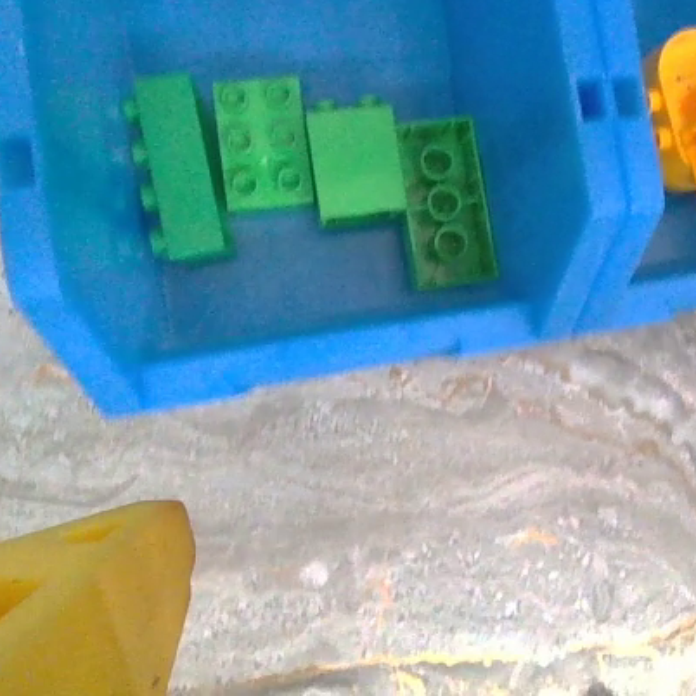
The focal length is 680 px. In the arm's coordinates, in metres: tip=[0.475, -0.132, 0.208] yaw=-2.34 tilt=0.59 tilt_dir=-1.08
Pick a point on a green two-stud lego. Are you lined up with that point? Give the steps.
Green two-stud lego: at (175, 154)
Spot straight below the gripper: (357, 417)
Offset right in the image ≈ -0.067 m
Offset up in the image ≈ 0.094 m
Image right, in the arm's axes = (cos(yaw), sin(yaw)) = (cos(-2.34), sin(-2.34)) = (-0.696, -0.718)
Image up, in the arm's axes = (-sin(yaw), cos(yaw)) = (0.718, -0.696)
Move = offset right · image right + offset up · image up = -0.067 · (-0.696, -0.718) + 0.094 · (0.718, -0.696) = (0.114, -0.017) m
New position = tip + move = (0.475, -0.132) + (0.114, -0.017) = (0.589, -0.149) m
Length of the move = √(0.114² + (-0.017)²) = 0.115 m
Lined up (within 0.02 m)? 0.115 ≥ 0.02, so no
